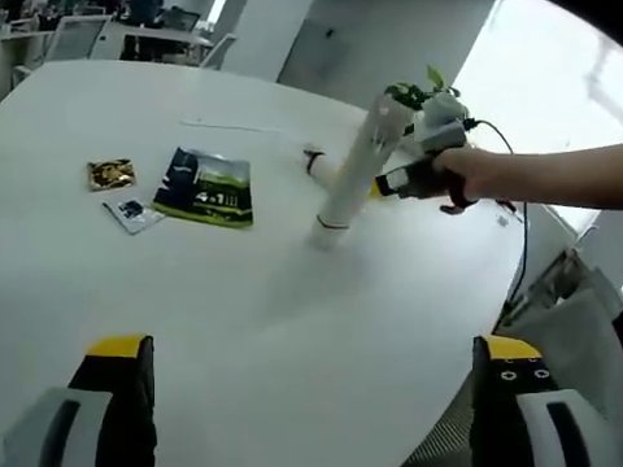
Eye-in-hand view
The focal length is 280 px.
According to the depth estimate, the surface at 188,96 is 56.8 cm from the camera.
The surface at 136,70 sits 60.7 cm from the camera.
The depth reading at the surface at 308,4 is 227.6 cm.
